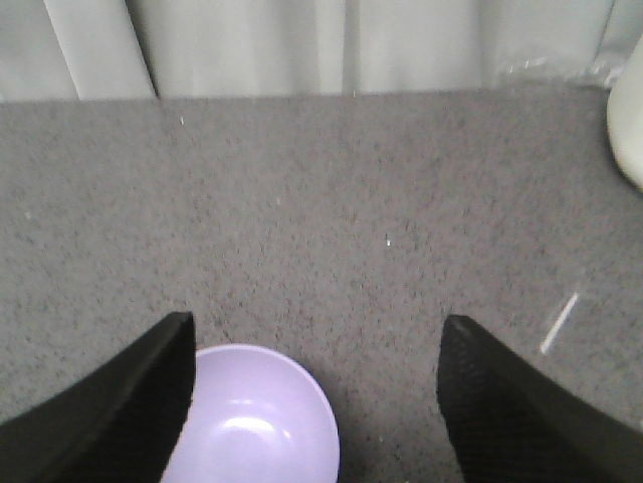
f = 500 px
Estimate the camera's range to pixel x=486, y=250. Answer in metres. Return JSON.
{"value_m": 0.469}
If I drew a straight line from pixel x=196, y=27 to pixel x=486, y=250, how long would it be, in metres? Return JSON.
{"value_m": 0.410}
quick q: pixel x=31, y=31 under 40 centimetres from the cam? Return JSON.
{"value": false}
